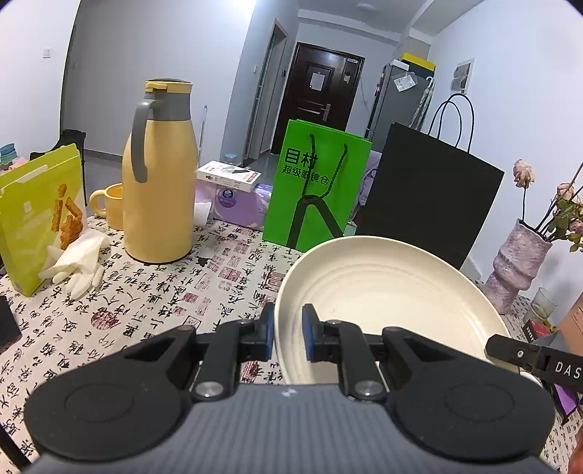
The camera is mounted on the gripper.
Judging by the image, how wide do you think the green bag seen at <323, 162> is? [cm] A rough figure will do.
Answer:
The real-world width of the green bag seen at <323, 162> is close to 17 centimetres.
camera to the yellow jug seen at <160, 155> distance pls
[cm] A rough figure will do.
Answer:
In camera coordinates, the yellow jug seen at <160, 155> has a depth of 38 centimetres.
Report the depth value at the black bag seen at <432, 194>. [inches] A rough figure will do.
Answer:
In camera coordinates, the black bag seen at <432, 194> has a depth of 20 inches.
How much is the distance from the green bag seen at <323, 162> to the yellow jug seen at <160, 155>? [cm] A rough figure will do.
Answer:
The vector from the green bag seen at <323, 162> to the yellow jug seen at <160, 155> has a length of 32 centimetres.
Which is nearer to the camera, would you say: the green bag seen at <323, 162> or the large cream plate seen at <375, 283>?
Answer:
In the comparison between the green bag seen at <323, 162> and the large cream plate seen at <375, 283>, the closer to the camera is the large cream plate.
